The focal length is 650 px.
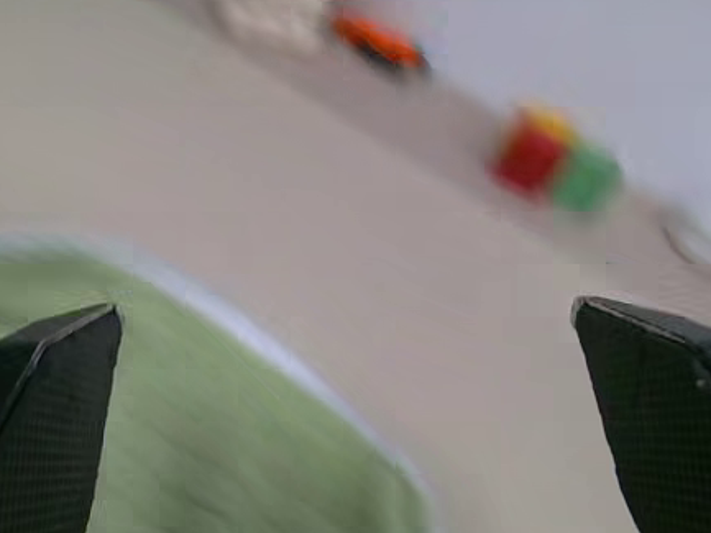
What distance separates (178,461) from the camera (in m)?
0.195

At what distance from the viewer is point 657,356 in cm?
8.3

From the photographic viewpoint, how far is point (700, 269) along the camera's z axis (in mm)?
477

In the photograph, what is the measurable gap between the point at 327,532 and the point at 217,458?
0.041 metres

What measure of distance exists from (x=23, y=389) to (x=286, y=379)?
0.179 m

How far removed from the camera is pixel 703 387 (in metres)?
0.074

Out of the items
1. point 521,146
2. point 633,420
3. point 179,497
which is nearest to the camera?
point 633,420

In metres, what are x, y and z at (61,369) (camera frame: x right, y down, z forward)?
(-0.035, 0.012, 0.075)

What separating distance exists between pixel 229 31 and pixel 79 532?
1.603 feet

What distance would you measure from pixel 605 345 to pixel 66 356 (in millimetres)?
74

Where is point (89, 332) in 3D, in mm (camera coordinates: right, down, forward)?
(-37, 9, 87)

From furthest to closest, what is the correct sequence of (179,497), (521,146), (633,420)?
(521,146) > (179,497) > (633,420)

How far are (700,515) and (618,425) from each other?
0.020 m

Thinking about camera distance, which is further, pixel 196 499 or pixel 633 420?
pixel 196 499

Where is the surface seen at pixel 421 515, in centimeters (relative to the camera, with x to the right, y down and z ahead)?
(2.2, 8.2, 21.4)

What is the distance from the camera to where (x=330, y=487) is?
209 millimetres

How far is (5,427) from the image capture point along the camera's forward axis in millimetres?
60

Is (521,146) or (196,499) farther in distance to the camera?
(521,146)

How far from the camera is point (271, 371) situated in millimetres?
241

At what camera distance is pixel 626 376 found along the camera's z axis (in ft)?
0.296

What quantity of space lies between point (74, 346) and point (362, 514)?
0.148 m

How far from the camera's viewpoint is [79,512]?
0.078 m

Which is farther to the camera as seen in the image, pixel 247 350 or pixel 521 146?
pixel 521 146
